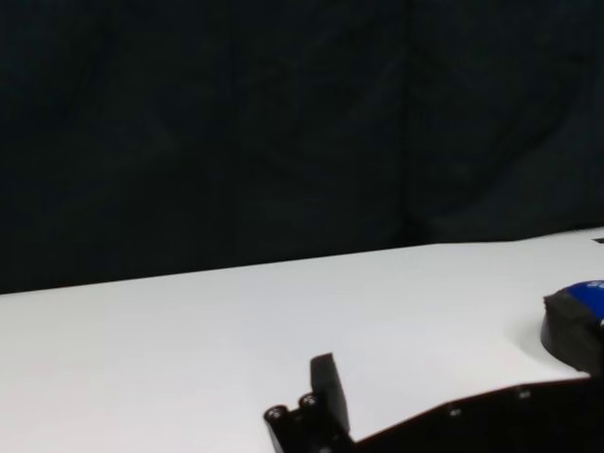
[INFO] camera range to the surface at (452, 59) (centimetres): 53.7
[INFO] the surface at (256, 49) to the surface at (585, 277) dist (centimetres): 33.3
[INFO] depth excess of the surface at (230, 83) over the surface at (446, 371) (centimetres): 13.4
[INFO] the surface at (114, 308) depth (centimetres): 47.7
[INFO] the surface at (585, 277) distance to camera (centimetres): 48.3
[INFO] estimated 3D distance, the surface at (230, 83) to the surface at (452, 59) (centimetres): 20.7
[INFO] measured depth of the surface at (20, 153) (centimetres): 46.9
